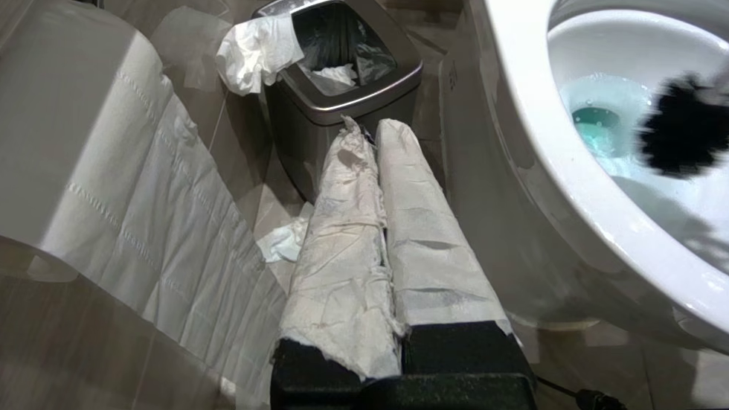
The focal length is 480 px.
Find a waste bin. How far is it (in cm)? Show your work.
Pixel: (353, 41)
Endpoints: (270, 118), (392, 19)
Span in pixels = sqrt((392 - 270)**2 + (118 - 19)**2) = 157 px
Physical span ~ 22.1 cm
Depth = focal length * physical span / span in pixels = 480 * 22.1 / 157 = 67.6 cm
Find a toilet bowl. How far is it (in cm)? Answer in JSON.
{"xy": [605, 13], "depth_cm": 57.2}
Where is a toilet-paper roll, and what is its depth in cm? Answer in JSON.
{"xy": [73, 175], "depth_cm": 17.7}
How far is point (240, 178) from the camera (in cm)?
73.3
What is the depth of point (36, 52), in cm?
18.6
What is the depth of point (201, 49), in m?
0.53
